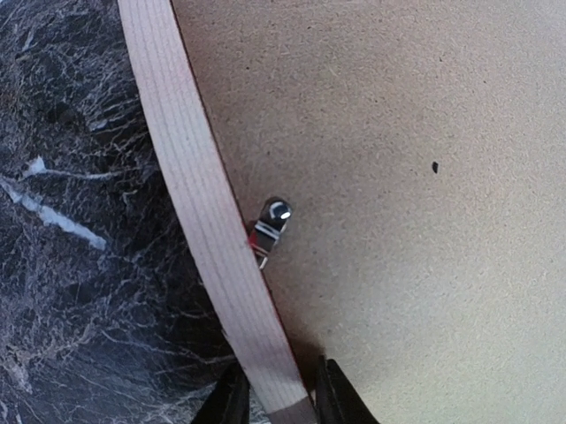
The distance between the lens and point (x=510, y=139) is 4 inches.
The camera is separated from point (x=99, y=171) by 4 inches.
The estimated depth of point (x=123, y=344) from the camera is 4 inches.
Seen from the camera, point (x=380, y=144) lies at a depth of 4 inches.
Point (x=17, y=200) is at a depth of 3 inches.
